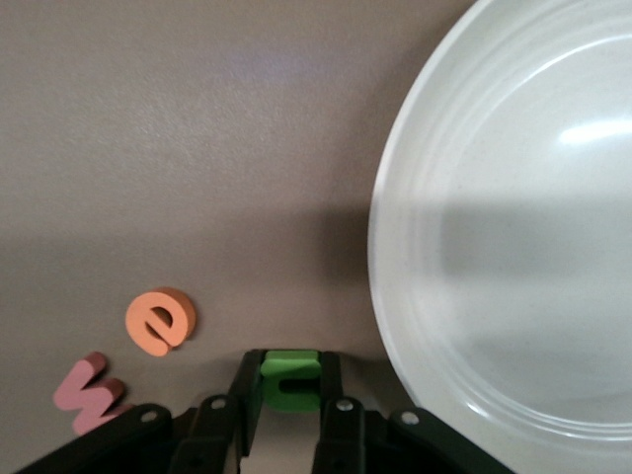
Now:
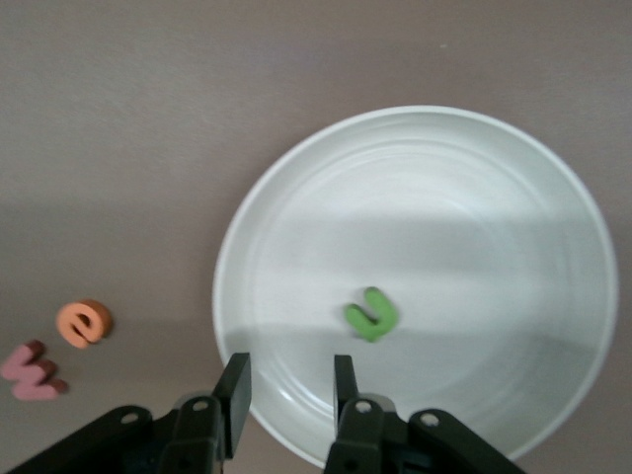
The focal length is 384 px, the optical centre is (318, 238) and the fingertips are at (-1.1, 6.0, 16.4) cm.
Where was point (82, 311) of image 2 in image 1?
[160, 303]
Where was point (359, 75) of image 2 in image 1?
out of view
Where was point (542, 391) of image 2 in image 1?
out of view
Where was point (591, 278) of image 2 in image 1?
out of view
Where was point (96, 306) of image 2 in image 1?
[177, 296]
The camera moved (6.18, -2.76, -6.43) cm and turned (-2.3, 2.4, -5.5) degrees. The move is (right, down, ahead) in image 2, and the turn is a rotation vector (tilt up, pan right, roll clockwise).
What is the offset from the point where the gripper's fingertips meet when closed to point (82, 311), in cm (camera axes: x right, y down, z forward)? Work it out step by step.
Match in image 1: (160, 303)
Lens distortion: small
Corrected for the turn = (160, 303) rotated by (2.3, -2.4, 5.5) degrees = (137, 272)
Shift in x = 137 - 82 = 55 px
Pixels from centre = 137 - 318 = -181 px
Depth = (focal length * move right - pixels from centre * move ahead) / shift = (384 * 6.18 - (-181) * (-6.43)) / 55 = (2373.12 - 1163.83) / 55 = 1209.29 / 55 = 22.0 cm
Right of the camera ≈ -13.7 cm
Down from the camera ≈ 4.2 cm
From the fingertips = (right, down, depth) - fingertips = (-13.7, 4.2, 22.0) - (-1.1, 6.0, 16.4) = (-12.6, -1.8, 5.6) cm
Between the fingers? no
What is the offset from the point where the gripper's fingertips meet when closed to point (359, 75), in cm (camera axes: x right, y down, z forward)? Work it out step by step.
Match in image 1: out of view, so can't triangulate
Depth ≈ 19.6 cm
Right of the camera = (x - centre x) * depth / focal length = (359 - 318) * 19.6 / 384 = 2.1 cm
Down from the camera = (y - centre y) * depth / focal length = (75 - 238) * 19.6 / 384 = -8.3 cm
From the fingertips = (right, down, depth) - fingertips = (2.1, -8.3, 19.6) - (-1.1, 6.0, 16.4) = (3.2, -14.3, 3.2) cm
Between the fingers? no
